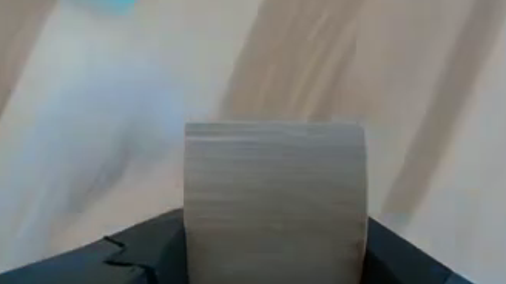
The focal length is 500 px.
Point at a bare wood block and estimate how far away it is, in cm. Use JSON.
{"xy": [275, 173], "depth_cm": 8.6}
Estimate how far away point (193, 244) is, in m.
0.088
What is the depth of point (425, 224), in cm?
23.5
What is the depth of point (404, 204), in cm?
23.5
